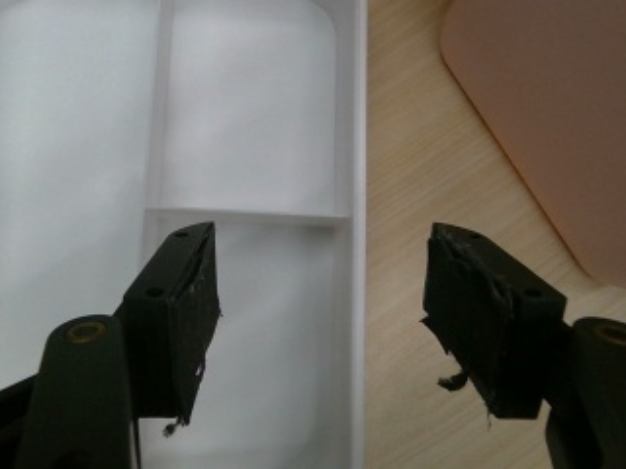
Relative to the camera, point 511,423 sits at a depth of 0.185 m.
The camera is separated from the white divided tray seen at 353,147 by 0.161 m.
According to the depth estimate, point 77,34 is 0.172 m from the camera.
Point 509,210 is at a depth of 0.195 m.
